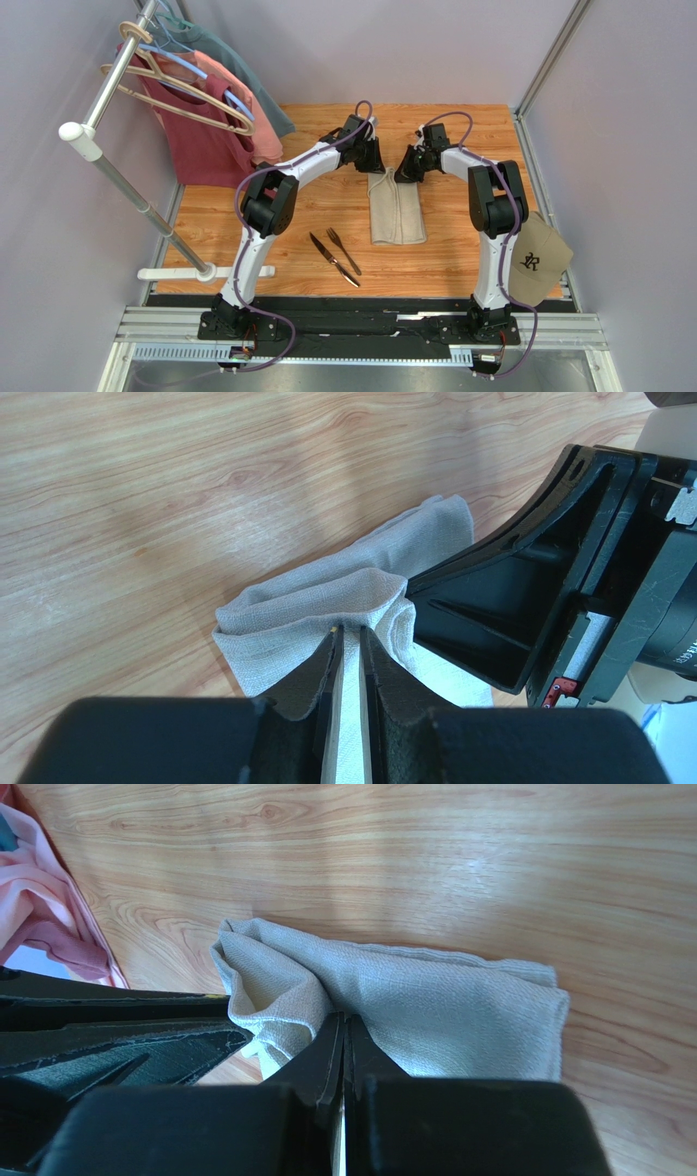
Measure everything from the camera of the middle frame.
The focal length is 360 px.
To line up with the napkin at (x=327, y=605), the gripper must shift left.
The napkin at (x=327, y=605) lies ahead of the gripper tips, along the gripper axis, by 0.017 meters.
